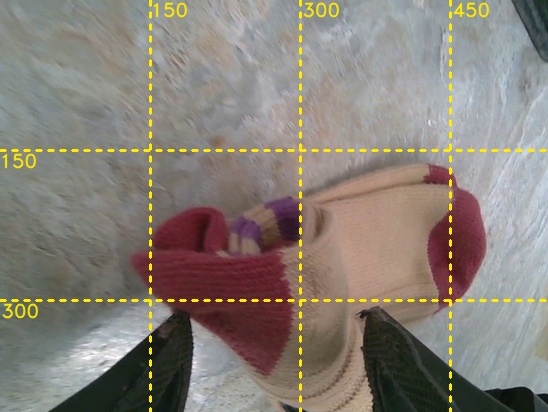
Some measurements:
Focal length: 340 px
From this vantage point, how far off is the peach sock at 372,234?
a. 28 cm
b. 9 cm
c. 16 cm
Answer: c
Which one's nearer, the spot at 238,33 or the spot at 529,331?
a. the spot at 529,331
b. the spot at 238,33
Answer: b
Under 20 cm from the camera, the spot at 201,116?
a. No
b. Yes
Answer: b
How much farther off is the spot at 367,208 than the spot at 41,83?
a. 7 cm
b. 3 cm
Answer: a
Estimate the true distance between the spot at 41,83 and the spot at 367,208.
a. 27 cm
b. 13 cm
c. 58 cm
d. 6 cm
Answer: b
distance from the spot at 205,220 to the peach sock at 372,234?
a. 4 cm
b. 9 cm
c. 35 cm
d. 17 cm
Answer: b
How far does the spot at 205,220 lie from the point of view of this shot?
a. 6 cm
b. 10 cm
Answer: b
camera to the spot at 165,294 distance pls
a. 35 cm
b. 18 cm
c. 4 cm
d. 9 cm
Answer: d
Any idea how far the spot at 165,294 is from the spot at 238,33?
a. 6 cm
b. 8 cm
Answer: b
